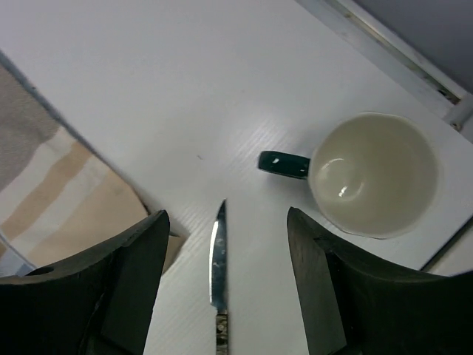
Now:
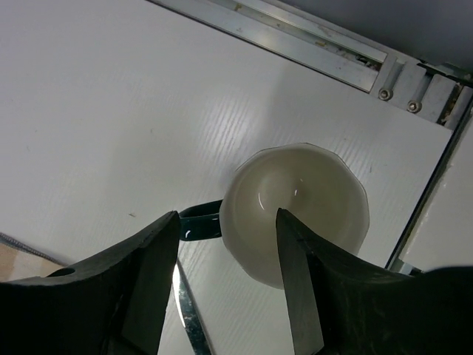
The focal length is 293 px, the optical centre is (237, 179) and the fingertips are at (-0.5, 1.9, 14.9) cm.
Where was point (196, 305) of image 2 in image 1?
[228, 257]
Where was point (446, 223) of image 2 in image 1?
out of view
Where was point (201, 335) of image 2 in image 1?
[223, 284]
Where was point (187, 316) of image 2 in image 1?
[216, 262]
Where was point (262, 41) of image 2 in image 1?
[362, 49]
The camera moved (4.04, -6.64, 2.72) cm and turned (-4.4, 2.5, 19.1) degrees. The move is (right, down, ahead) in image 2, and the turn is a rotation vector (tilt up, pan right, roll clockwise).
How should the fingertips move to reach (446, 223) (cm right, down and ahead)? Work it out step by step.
In image 1: out of view, so can't triangulate
Depth by eye: about 26.3 cm
Right of the camera: about 19.0 cm
Down from the camera: about 4.0 cm
From the fingertips = (right, down, depth) - fingertips = (19.0, 4.0, 26.3) - (-0.5, 1.9, 14.9) = (19.5, 2.1, 11.4) cm
Is that point where the fingertips would close? no
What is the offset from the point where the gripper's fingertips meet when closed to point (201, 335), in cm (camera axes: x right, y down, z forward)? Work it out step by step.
In image 1: (223, 284)
Lens distortion: small
Without the rotation = (223, 284) rotated by (4.4, -2.5, -19.1) degrees = (242, 261)
Disparity in y = 261 - 335 = -74 px
Pixels from centre = 261 - 179 = 82 px
Depth = (focal length * move down - pixels from centre * move ahead) / disparity = (293 * (-6.64) - 82 * 2.72) / (-74) = (-1945.52 - 223.04) / (-74) = -2168.56 / (-74) = 29.3 cm
Right of the camera = (x - centre x) * depth / focal length = (201 - 237) * 29.3 / 293 = -3.6 cm
Down from the camera = (y - centre y) * depth / focal length = (335 - 179) * 29.3 / 293 = 15.6 cm
From the fingertips = (right, down, depth) - fingertips = (-3.6, 15.6, 29.3) - (-0.5, 1.9, 14.9) = (-3.1, 13.7, 14.4) cm
Is that point where the fingertips would close? no
